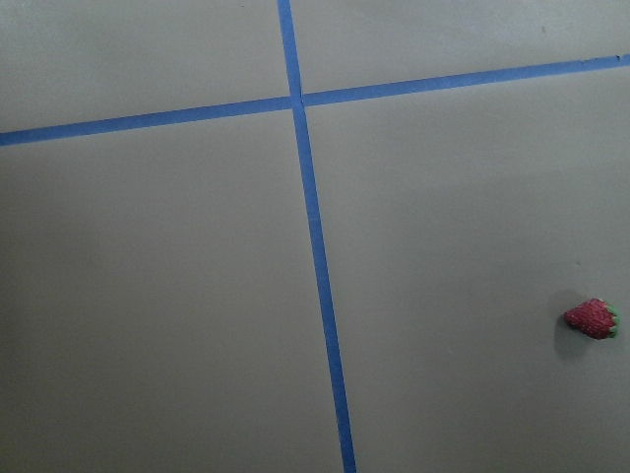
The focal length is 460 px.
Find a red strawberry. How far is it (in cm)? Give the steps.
Location: (594, 317)
Endpoints: (584, 333), (603, 301)
Size in pixels = √((603 − 584)² + (333 − 301)²) = 37 px
Actual size ≈ 2.8 cm
Depth = focal length × actual size / size in pixels = 460 × 2.8 / 37 = 34.8 cm
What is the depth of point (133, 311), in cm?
35.2
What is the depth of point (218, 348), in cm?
35.5
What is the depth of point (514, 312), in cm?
36.7
